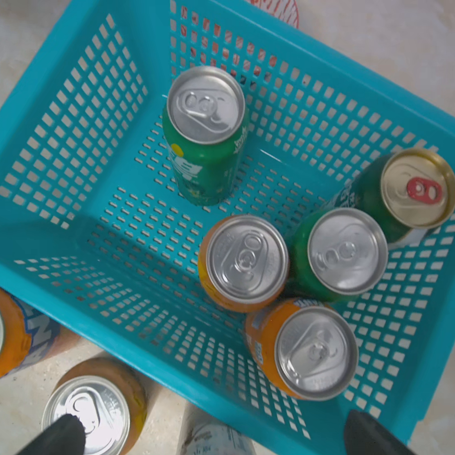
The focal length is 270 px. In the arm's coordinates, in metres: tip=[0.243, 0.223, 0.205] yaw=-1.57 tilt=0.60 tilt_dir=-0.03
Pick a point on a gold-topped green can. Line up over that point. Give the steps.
Gold-topped green can: at (418, 187)
Going straight down, the gripper lands at: (213, 343)
Gap right in the image ≈ 0.138 m
Gap up in the image ≈ 0.110 m
Image right, in the arm's axes = (cos(yaw), sin(yaw)) = (cos(-1.57), sin(-1.57)) = (0.001, -1.000)
Image up, in the arm's axes = (-sin(yaw), cos(yaw)) = (1.000, 0.001)
Move = gap right × image right + gap up × image up = 0.138 × (0.001, -1.000) + 0.110 × (1.000, 0.001) = (0.110, -0.138) m
Goal = tip + move = (0.243, 0.223) + (0.110, -0.138) = (0.353, 0.085) m
Length of the move = √(0.110² + (-0.138)²) = 0.176 m
Lined up already (within 0.02 m)? 0.176 ≥ 0.02, so no
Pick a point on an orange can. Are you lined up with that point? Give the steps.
Orange can: at (246, 256)
Going straight down, the gripper lands at: (213, 343)
Gap right in the image ≈ 0.021 m
Gap up in the image ≈ 0.064 m
Image right, in the arm's axes = (cos(yaw), sin(yaw)) = (cos(-1.57), sin(-1.57)) = (0.001, -1.000)
Image up, in the arm's axes = (-sin(yaw), cos(yaw)) = (1.000, 0.001)
Move = gap right × image right + gap up × image up = 0.021 × (0.001, -1.000) + 0.064 × (1.000, 0.001) = (0.064, -0.021) m
Goal = tip + move = (0.243, 0.223) + (0.064, -0.021) = (0.307, 0.202) m
Length of the move = √(0.064² + (-0.021)²) = 0.067 m
Lined up (within 0.02 m)? 0.067 ≥ 0.02, so no
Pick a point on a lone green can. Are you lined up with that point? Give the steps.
Lone green can: at (205, 107)
Going straight down, the gripper lands at: (213, 343)
Gap right in the image ≈ -0.007 m
Gap up in the image ≈ 0.160 m
Image right, in the arm's axes = (cos(yaw), sin(yaw)) = (cos(-1.57), sin(-1.57)) = (0.001, -1.000)
Image up, in the arm's axes = (-sin(yaw), cos(yaw)) = (1.000, 0.001)
Move = gap right × image right + gap up × image up = -0.007 × (0.001, -1.000) + 0.160 × (1.000, 0.001) = (0.160, 0.007) m
Goal = tip + move = (0.243, 0.223) + (0.160, 0.007) = (0.403, 0.230) m
Length of the move = √(0.160² + 0.007²) = 0.160 m
Lined up (within 0.02 m)? 0.160 ≥ 0.02, so no
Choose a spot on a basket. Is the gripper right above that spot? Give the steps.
Basket: at (50, 242)
Going straight down, the gripper lands at: (213, 343)
Gap right in the image ≈ -0.148 m
Gap up in the image ≈ 0.084 m
Image right, in the arm's axes = (cos(yaw), sin(yaw)) = (cos(-1.57), sin(-1.57)) = (0.001, -1.000)
Image up, in the arm's axes = (-sin(yaw), cos(yaw)) = (1.000, 0.001)
Move = gap right × image right + gap up × image up = -0.148 × (0.001, -1.000) + 0.084 × (1.000, 0.001) = (0.084, 0.148) m
Goal = tip + move = (0.243, 0.223) + (0.084, 0.148) = (0.327, 0.371) m
Length of the move = √(0.084² + 0.148²) = 0.170 m
Lined up (within 0.02 m)? 0.170 ≥ 0.02, so no
